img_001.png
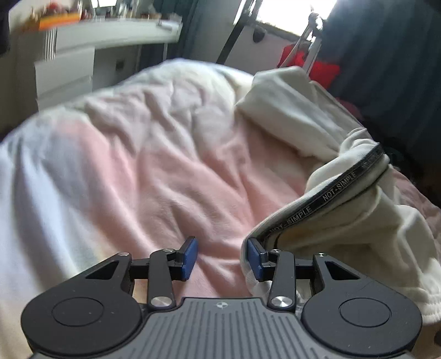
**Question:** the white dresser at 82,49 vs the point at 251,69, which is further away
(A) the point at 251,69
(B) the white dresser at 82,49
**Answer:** A

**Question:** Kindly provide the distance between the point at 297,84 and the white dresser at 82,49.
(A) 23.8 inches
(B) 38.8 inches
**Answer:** B

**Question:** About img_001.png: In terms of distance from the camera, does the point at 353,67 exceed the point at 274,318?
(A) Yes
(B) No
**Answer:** A

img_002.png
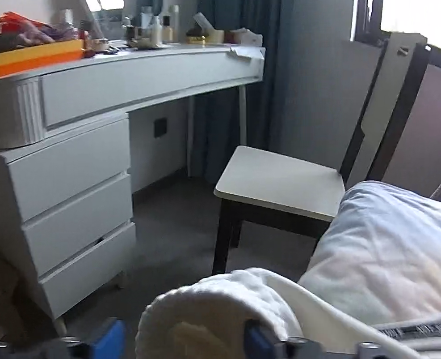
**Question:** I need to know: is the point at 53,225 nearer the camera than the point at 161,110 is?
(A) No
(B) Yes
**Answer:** B

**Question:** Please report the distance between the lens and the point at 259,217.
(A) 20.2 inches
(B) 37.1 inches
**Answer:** B

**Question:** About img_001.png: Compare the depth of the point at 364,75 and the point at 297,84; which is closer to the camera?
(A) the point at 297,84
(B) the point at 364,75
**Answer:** A

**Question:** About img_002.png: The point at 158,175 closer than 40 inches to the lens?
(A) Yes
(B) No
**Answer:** B

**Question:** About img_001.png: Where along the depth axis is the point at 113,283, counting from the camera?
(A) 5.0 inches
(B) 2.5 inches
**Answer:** B

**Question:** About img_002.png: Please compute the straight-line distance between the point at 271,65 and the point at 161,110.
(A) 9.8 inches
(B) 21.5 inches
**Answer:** B

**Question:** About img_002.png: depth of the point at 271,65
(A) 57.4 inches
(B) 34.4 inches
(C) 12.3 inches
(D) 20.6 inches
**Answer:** A

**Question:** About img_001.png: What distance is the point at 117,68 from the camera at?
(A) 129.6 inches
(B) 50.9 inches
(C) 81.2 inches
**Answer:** B

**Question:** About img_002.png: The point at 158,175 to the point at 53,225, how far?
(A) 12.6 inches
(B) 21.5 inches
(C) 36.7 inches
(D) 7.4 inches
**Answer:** C

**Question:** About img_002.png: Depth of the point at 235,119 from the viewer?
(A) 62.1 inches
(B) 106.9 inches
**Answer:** A

